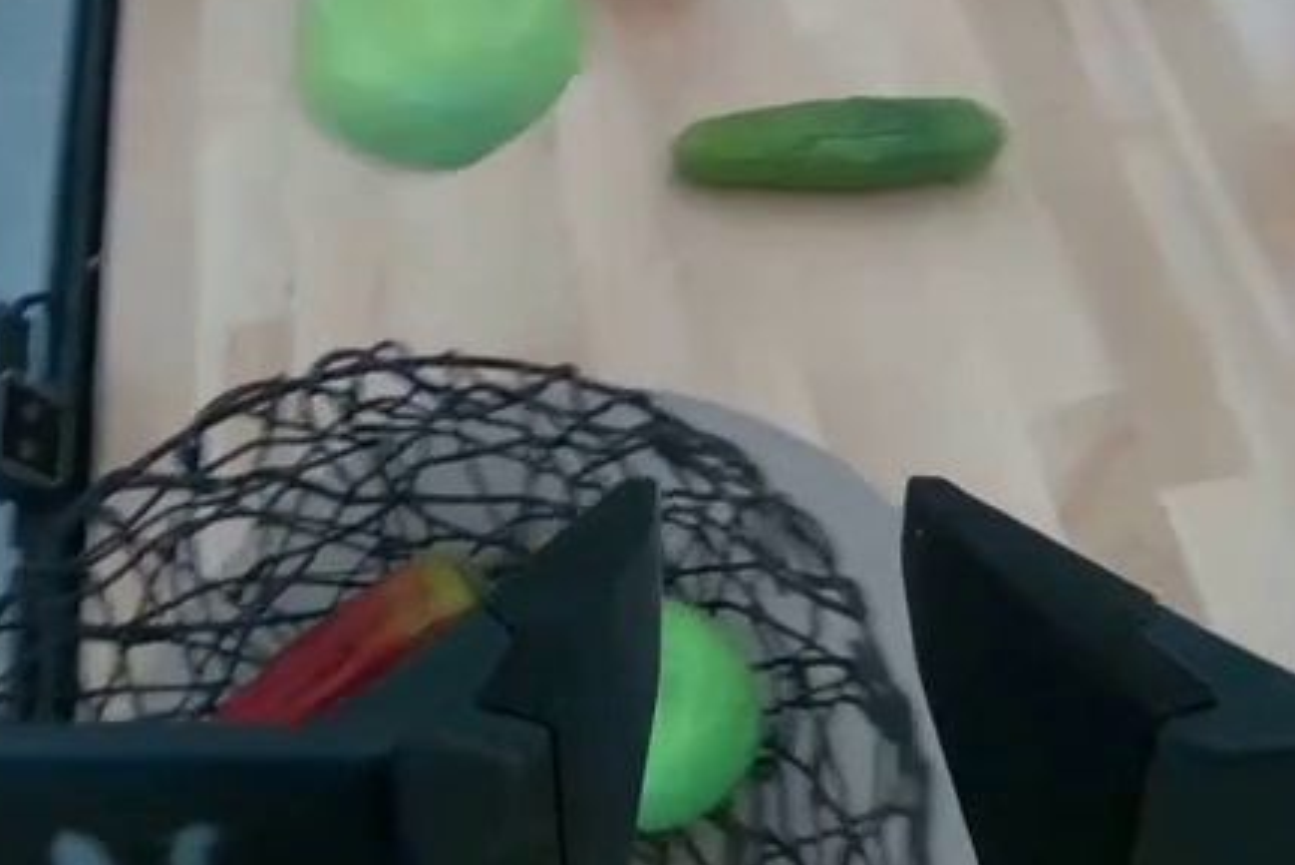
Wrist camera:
Input: Report the longest visible dimension of the cucumber @ [856, 145].
[1] 16.2 cm
[2] 7.8 cm
Output: 1
Input: Quick check: the cucumber @ [856, 145] wider than 10 cm?
[1] Yes
[2] No
Output: 2
